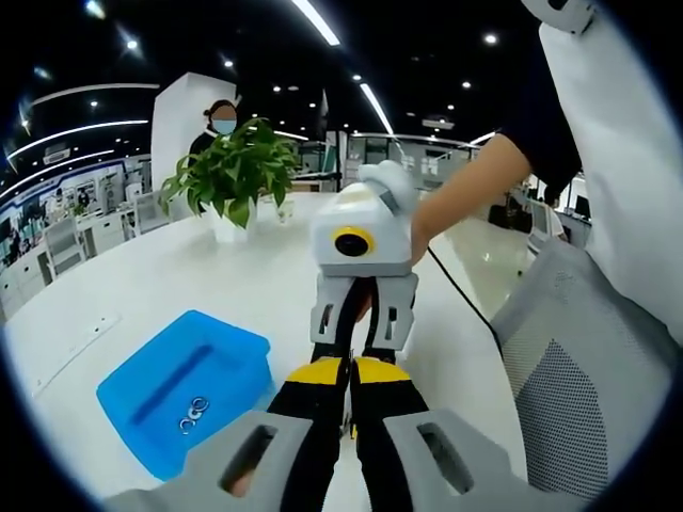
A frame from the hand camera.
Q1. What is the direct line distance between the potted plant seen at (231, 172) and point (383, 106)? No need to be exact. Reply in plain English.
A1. Straight line: 5.2 metres.

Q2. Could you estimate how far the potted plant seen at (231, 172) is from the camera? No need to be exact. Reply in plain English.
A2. It's about 0.4 metres away.

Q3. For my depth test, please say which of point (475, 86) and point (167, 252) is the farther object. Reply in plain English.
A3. point (475, 86)

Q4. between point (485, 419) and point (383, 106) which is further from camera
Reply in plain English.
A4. Point (383, 106) is farther.

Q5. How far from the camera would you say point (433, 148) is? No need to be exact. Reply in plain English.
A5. 5.1 metres.

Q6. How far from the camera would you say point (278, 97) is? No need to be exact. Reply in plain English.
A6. It's roughly 3.6 metres from the lens.

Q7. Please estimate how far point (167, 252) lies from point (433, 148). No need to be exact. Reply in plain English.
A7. Estimated: 6.0 metres.

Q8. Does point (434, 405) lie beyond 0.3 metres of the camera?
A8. No.

